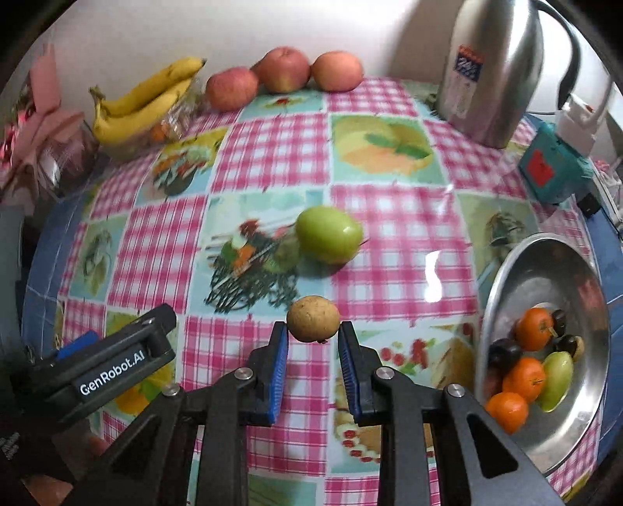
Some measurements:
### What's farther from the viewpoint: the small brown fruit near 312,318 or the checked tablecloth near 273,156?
The checked tablecloth, it's more distant.

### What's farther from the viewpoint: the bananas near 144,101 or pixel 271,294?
The bananas near 144,101, it's more distant.

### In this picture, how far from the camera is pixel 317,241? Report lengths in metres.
0.158 m, roughly.

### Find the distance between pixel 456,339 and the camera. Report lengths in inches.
Approximately 5.9 in.

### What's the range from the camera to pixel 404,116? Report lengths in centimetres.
I'd say 23.9 cm.

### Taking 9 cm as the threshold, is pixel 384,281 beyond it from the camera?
Yes

